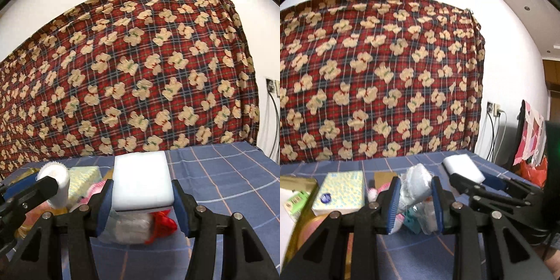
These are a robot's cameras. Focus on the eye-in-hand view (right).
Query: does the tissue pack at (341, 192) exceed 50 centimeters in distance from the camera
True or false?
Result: false
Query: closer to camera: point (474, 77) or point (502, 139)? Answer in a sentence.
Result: Depth-wise, of point (474, 77) and point (502, 139), the nearer is point (474, 77).
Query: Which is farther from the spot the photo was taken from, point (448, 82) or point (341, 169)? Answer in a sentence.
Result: Measured from the camera, the farther of point (448, 82) and point (341, 169) is point (448, 82).
